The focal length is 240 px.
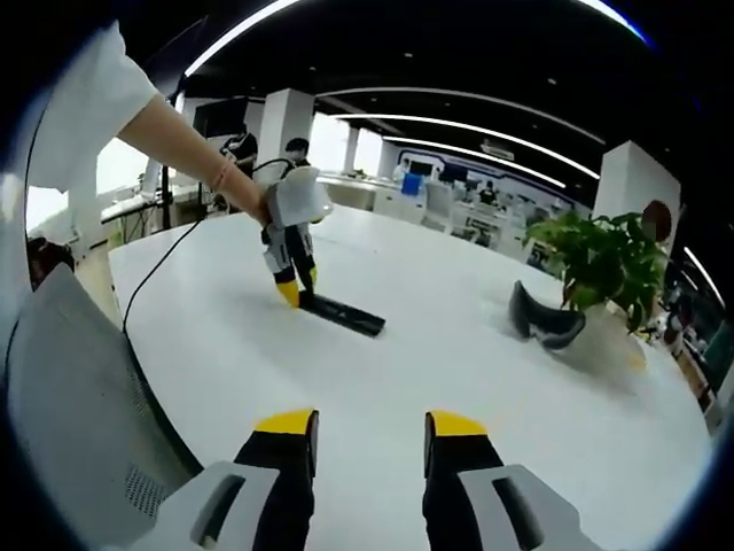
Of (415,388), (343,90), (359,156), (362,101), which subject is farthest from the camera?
(359,156)

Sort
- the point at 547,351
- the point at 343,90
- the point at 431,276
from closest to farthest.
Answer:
1. the point at 547,351
2. the point at 431,276
3. the point at 343,90

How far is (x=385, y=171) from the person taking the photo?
517.6 centimetres

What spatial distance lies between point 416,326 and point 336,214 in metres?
0.826

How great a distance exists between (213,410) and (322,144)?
5.470 meters

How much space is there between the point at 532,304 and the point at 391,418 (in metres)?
0.372

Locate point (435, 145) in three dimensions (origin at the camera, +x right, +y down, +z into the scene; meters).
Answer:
(1.545, -3.472, 4.686)

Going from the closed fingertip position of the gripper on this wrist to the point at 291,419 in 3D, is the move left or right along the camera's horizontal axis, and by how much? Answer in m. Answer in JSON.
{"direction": "left", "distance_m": 0.045}

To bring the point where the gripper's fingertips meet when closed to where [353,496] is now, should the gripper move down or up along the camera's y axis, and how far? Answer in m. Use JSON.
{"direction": "down", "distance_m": 0.107}

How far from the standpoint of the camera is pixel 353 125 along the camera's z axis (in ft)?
15.201

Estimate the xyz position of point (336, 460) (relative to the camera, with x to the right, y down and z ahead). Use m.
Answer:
(-0.028, 0.144, 0.172)

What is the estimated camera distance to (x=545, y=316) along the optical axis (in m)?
0.396

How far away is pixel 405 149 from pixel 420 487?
6.072 meters

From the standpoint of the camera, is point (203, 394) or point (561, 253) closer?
point (203, 394)

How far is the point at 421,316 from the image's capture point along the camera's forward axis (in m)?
0.405

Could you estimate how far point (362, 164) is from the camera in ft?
16.582

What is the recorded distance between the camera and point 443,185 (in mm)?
1887

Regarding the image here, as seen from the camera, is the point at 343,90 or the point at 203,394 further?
the point at 343,90

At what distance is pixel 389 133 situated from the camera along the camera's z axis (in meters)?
4.841

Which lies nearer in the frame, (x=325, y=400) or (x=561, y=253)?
(x=325, y=400)

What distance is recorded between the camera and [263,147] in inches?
127.92

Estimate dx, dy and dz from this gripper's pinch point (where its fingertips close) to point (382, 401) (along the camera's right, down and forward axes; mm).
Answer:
(3, 59, 113)

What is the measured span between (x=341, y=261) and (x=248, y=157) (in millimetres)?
2371

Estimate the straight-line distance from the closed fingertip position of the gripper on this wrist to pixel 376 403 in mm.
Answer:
124

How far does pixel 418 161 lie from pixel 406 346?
5.642m

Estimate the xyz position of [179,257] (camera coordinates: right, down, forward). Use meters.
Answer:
(-0.460, -0.090, 0.450)

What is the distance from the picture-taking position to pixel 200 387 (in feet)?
0.658
